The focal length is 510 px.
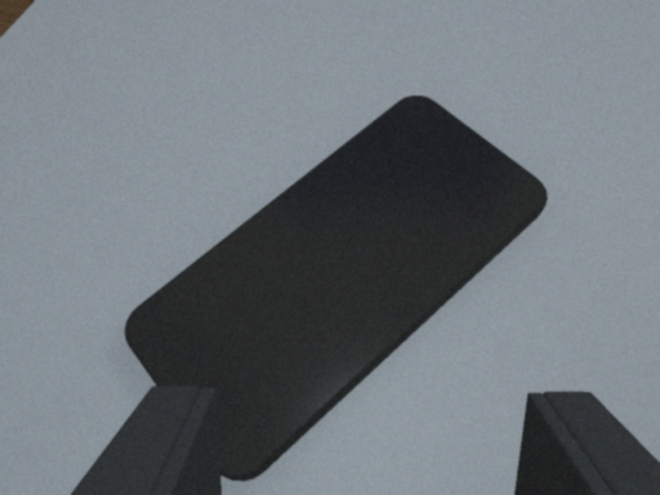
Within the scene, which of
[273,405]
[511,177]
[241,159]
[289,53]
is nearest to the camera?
[273,405]

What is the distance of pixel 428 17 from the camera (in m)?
0.26

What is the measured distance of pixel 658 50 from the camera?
0.766 feet

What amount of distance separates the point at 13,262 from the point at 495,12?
9.83 inches

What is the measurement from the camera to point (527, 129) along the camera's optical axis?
0.728ft

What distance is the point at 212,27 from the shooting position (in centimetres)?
26.6

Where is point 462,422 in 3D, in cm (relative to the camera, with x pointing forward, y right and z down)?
(17.5, 4.5, 5.9)

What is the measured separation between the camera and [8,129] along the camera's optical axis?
249 millimetres

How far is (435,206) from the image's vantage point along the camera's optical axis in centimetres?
20.1

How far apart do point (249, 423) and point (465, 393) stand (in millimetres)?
75

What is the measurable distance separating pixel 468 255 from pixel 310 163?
8.0cm

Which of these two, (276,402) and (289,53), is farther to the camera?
(289,53)

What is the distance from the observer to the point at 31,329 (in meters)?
0.20

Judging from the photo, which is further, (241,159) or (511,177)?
(241,159)

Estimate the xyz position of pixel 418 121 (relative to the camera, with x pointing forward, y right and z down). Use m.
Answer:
(0.219, 0.038, -0.053)

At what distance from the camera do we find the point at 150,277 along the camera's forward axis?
0.684 ft

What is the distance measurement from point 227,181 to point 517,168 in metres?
0.12

